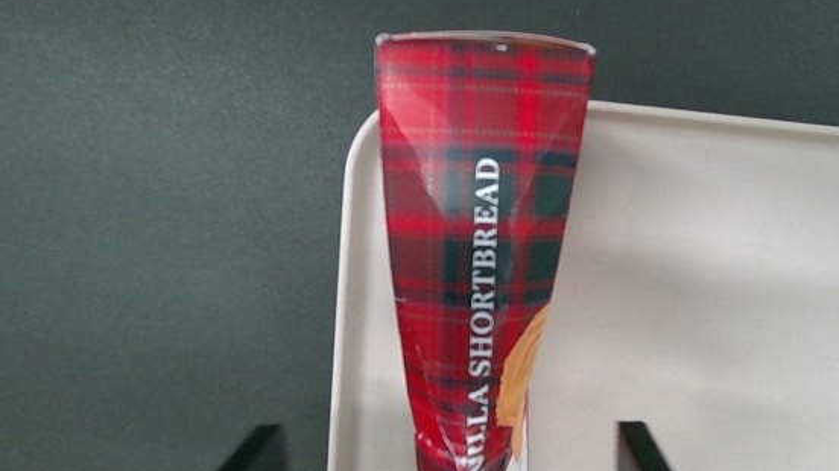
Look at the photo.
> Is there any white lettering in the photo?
Yes, there is white lettering on the plaid package.
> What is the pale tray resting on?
The pale tray is resting on a dark surface.
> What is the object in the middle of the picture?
It is a red plaid package of shortbread.
> How far left or right should I steer the arm to line up with the red cookie box at (x=479, y=325)? Tell me briefly.
I'd say 10mm right.
> How much up or down, in gripper terms, separates the jaws' aim from the red cookie box at (x=479, y=325)? Tell me briefly.
Jog 45mm up.
